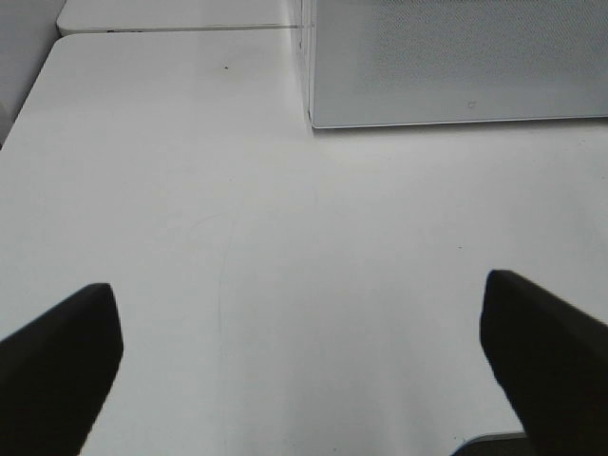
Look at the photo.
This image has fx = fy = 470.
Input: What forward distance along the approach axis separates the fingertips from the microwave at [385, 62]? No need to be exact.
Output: 0.40 meters
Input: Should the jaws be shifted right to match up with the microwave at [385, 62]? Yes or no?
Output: Yes
